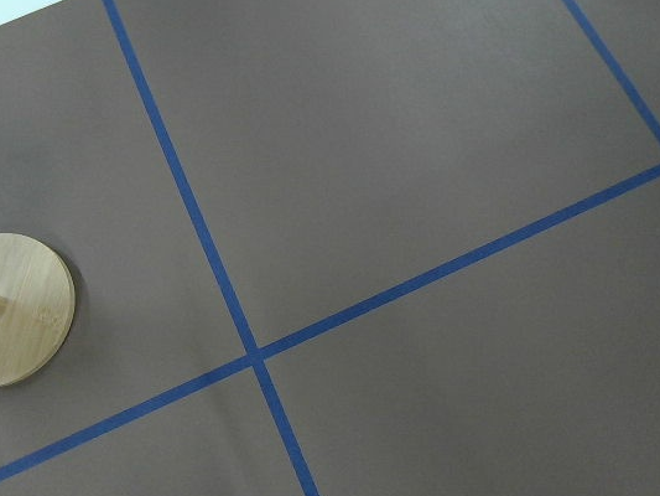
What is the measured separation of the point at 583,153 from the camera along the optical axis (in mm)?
503

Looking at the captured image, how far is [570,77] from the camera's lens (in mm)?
523

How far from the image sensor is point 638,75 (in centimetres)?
52.3

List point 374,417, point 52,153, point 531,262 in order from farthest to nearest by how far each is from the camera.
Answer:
point 52,153
point 531,262
point 374,417

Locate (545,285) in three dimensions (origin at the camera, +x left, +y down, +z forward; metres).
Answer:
(-0.176, 0.031, 0.471)

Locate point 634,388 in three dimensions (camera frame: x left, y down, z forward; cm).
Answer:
(-23.7, 10.9, 44.7)

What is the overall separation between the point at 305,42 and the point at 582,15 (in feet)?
0.859

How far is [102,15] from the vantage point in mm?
554

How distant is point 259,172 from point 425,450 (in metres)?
0.266

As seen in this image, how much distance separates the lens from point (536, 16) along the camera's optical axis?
542mm

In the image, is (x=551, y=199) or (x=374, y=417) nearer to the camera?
(x=374, y=417)

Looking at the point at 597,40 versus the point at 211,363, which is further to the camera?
the point at 597,40

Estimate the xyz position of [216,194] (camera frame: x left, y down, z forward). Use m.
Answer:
(0.099, -0.047, 0.501)

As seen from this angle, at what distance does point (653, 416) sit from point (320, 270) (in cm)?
28.2

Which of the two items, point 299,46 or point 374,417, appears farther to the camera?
point 299,46

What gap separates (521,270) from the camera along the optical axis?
1.560ft

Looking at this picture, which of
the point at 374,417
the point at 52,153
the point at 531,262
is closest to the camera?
the point at 374,417

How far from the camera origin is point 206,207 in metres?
0.497

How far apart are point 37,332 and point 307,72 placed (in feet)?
1.052

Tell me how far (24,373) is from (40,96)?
0.254 metres

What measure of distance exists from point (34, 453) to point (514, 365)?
1.251 ft

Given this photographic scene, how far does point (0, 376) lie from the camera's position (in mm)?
451

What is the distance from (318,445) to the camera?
0.442 metres
